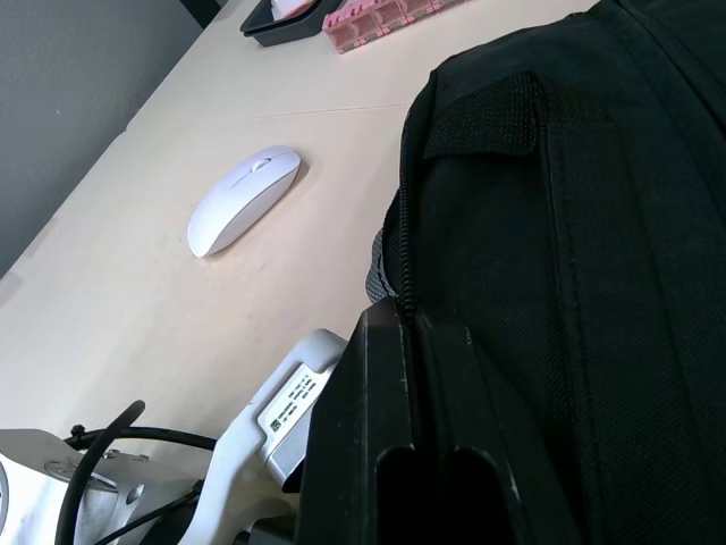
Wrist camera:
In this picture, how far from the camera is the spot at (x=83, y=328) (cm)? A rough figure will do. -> The camera is 36 cm from the spot at (x=83, y=328).
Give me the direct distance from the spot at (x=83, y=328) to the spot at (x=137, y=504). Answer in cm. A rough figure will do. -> It's about 26 cm.
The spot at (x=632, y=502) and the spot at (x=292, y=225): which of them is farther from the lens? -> It's the spot at (x=292, y=225).
